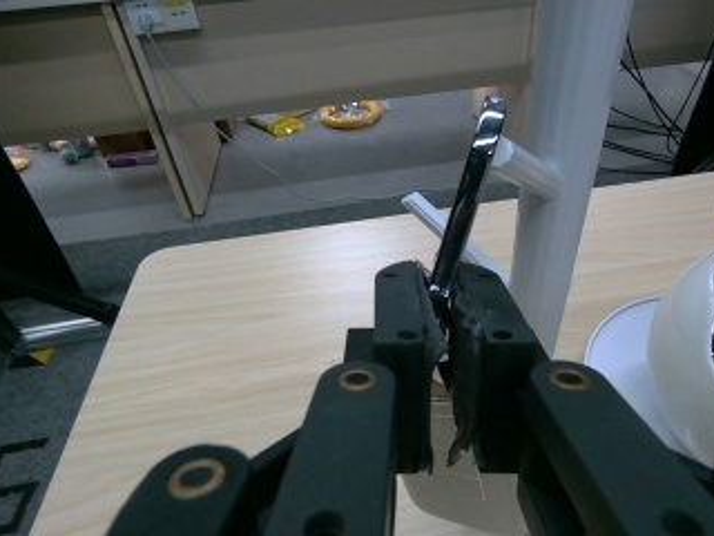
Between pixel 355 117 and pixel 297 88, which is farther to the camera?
pixel 355 117

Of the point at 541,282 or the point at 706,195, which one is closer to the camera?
the point at 541,282

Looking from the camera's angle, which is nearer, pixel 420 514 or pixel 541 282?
pixel 541 282

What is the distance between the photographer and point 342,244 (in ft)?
1.42

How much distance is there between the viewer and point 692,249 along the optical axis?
37.7 cm

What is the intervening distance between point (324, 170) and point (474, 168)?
1816 millimetres

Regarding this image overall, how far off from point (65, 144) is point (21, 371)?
1297 millimetres

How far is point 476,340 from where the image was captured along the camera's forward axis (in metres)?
0.08

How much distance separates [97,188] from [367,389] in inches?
83.76

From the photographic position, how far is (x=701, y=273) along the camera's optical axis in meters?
0.21

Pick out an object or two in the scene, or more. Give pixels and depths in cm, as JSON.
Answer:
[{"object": "post", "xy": [563, 168], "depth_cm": 12.9}]

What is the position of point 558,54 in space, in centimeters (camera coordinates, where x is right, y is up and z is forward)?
(4.9, 5.1, 11.3)

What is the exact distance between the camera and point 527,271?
0.15 metres

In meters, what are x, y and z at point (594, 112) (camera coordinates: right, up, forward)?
(0.061, 0.040, 0.119)

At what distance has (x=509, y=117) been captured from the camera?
66.15 inches

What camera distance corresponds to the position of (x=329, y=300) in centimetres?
37.8

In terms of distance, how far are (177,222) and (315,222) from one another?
47.8cm

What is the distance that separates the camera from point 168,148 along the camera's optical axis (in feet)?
5.04
